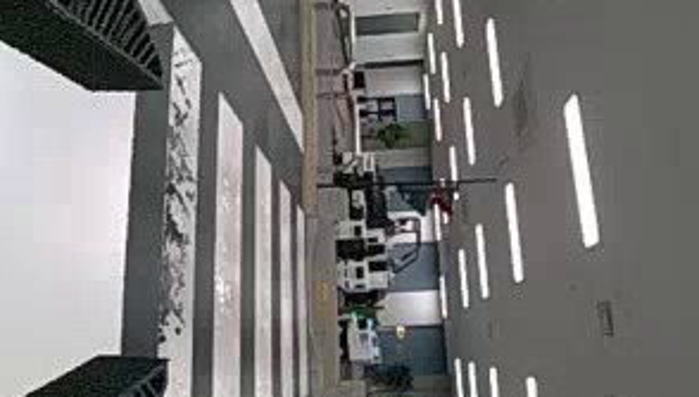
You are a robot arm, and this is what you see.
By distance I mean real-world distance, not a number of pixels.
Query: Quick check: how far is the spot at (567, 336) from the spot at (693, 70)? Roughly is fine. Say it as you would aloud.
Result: Nine feet
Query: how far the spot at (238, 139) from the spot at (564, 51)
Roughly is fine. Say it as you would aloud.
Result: Ten feet
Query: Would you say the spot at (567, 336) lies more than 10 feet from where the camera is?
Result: Yes
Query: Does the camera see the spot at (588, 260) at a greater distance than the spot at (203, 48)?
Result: Yes
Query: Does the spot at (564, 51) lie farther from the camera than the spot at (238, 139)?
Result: Yes
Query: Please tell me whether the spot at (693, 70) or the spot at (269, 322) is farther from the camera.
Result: The spot at (269, 322)
